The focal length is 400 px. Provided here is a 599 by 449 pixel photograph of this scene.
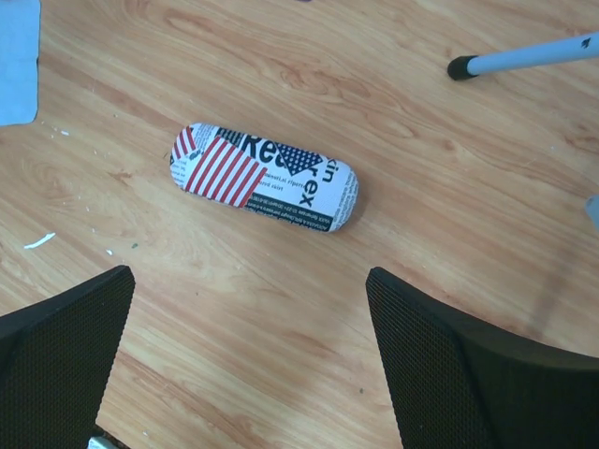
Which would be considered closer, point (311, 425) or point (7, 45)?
point (311, 425)

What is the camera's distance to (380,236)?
0.352 m

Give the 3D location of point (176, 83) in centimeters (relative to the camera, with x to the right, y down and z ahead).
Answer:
(-11.6, -13.3, 36.9)

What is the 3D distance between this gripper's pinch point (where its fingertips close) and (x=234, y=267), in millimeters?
210

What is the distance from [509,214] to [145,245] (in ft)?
1.038

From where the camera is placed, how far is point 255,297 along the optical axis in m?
0.351

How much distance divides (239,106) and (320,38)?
9.6 cm

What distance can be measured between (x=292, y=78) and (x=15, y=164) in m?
0.281

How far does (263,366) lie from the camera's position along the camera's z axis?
13.61 inches

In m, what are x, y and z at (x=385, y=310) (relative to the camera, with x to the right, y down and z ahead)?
(0.027, 0.027, 0.132)

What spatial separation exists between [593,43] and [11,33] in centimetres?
48.8

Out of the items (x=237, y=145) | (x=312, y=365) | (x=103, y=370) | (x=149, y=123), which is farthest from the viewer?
(x=149, y=123)

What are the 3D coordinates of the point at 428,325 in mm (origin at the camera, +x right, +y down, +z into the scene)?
(30, 24, 98)

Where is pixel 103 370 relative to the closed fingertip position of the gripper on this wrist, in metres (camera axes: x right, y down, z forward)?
(-0.041, 0.027, -0.029)

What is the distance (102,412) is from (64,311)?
12.40 inches

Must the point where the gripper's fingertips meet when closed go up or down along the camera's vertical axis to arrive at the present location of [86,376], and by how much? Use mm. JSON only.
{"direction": "down", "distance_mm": 24}

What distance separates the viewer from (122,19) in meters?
0.377

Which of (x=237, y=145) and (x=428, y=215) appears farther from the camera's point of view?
(x=428, y=215)

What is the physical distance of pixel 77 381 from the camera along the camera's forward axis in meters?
0.102

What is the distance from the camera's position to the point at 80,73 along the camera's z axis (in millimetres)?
374

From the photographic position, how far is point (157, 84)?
0.370 meters

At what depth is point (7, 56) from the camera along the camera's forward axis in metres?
0.378

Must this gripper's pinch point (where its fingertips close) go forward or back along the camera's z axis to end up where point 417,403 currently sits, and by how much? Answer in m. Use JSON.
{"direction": "back", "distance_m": 0.044}

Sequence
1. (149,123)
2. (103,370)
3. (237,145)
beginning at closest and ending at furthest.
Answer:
(103,370) < (237,145) < (149,123)

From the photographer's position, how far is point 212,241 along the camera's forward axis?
35.6 cm

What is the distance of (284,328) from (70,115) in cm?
28.7

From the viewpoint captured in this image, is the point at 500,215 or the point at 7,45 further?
the point at 7,45
